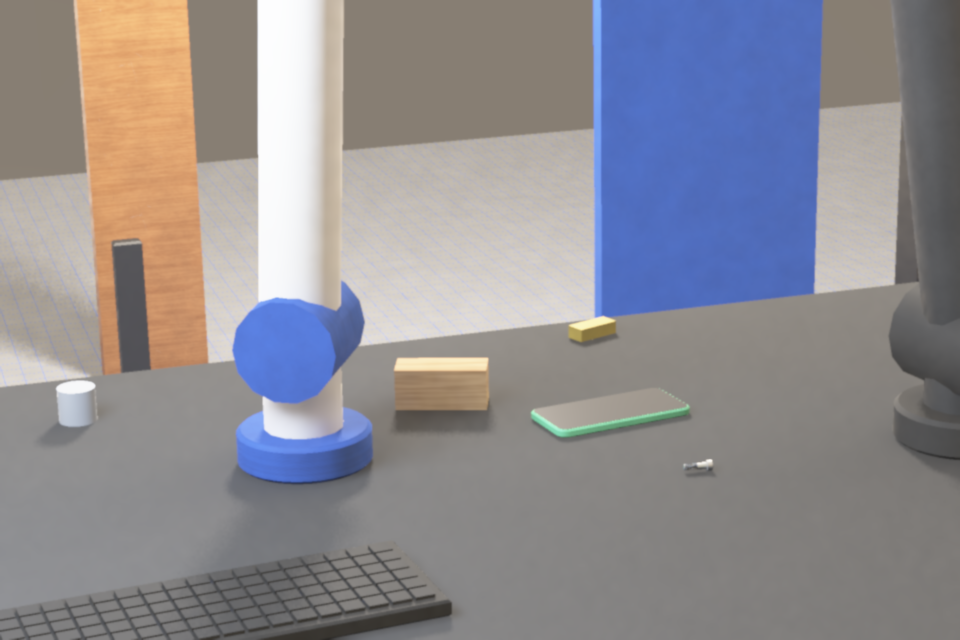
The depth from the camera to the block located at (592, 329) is 227 centimetres.
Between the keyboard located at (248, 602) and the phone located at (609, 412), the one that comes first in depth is the keyboard.
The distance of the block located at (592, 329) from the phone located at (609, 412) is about 26 centimetres.
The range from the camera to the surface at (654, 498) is 184 centimetres.
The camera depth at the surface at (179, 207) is 446 centimetres.
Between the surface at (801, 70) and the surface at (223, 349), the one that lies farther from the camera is the surface at (223, 349).
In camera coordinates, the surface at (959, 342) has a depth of 188 centimetres.
